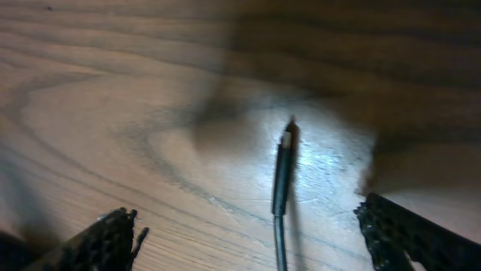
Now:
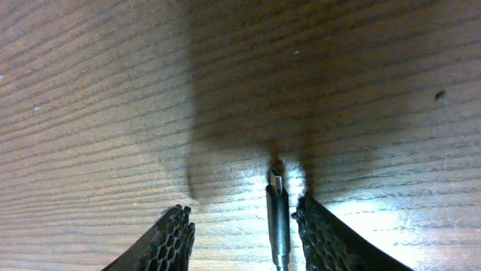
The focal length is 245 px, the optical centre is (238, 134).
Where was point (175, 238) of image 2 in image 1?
on the gripper
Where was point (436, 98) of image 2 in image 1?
moved
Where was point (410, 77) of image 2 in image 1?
out of view
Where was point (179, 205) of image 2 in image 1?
on the gripper
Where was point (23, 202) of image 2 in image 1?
out of view
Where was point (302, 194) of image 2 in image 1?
moved
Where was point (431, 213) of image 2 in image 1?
out of view
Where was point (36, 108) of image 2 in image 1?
out of view
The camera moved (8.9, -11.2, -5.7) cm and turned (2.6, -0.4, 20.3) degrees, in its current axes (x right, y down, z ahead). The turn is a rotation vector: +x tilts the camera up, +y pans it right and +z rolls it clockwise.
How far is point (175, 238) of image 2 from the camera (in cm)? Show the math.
Same point in image 1: it moves with the camera, so can't triangulate
Depth by eye ≈ 8.6 cm
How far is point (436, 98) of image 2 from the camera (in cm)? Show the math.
Same point in image 1: it moved, so can't triangulate
Depth by eye ≈ 6.6 cm
